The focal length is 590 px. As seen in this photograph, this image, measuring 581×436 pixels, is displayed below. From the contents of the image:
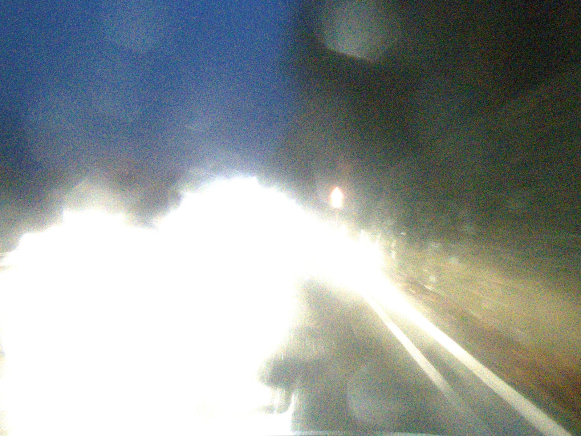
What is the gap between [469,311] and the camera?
8.52 metres

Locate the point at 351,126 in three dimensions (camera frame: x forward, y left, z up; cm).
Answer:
(4193, -441, 628)

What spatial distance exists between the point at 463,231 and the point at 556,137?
3324 mm

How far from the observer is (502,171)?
796 cm

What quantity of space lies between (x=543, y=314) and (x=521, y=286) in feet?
2.14

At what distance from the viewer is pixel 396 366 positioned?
6022mm

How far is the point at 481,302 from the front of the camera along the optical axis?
8.20 m

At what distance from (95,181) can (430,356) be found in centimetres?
2027

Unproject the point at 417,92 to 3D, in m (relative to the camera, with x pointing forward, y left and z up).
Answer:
(21.92, -4.77, 4.52)

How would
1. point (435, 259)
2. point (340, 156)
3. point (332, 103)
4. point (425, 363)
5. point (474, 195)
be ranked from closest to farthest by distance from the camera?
point (425, 363) → point (474, 195) → point (435, 259) → point (332, 103) → point (340, 156)

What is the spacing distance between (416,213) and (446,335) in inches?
246

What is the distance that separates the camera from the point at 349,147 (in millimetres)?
44281

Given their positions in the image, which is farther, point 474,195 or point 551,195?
point 474,195

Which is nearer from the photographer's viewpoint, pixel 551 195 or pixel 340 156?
pixel 551 195

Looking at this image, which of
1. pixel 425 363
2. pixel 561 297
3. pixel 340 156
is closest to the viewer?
pixel 561 297

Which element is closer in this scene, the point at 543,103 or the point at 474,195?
the point at 543,103

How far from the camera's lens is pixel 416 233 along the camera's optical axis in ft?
43.0

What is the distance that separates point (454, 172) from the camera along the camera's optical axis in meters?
10.4

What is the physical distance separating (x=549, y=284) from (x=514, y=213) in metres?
1.33

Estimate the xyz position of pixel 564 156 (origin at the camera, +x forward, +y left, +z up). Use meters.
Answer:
(6.11, -2.91, 0.62)

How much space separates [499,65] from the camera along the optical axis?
13996mm

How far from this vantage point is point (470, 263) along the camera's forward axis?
8.83 meters

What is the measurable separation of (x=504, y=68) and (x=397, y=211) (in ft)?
14.6
